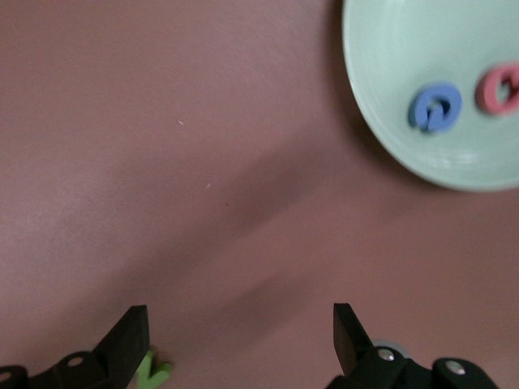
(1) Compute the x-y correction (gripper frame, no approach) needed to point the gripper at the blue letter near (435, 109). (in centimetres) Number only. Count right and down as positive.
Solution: (12.6, -11.2)
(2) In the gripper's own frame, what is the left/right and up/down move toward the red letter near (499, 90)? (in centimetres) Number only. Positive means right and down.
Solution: (17.2, -12.5)
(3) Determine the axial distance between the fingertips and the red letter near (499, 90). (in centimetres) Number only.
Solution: 5.8
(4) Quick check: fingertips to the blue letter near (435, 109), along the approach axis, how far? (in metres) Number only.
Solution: 0.054
